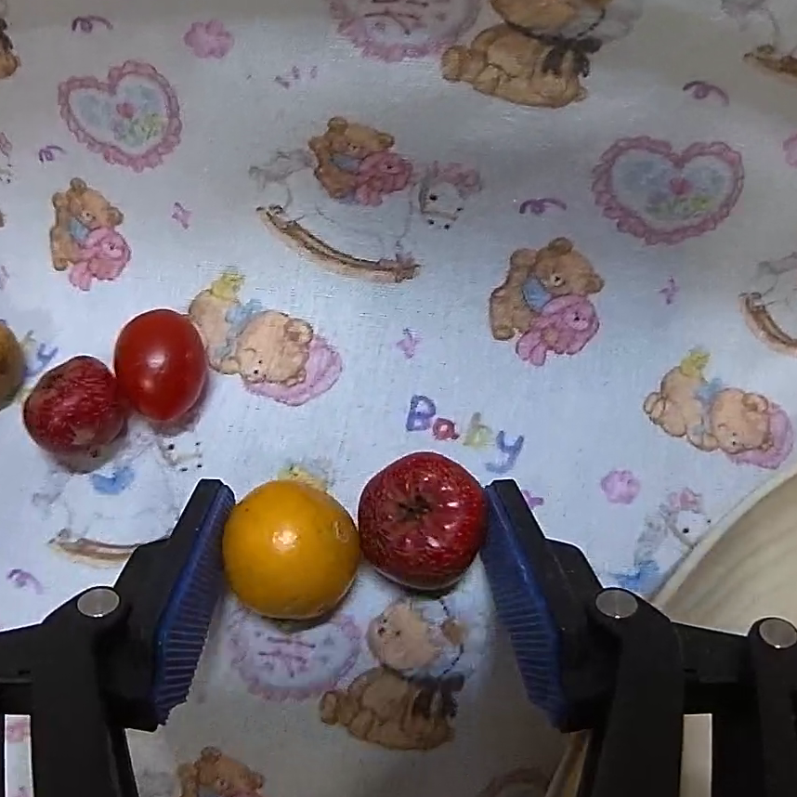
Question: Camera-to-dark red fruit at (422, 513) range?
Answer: 10.8 cm

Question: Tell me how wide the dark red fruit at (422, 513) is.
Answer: 2.6 cm

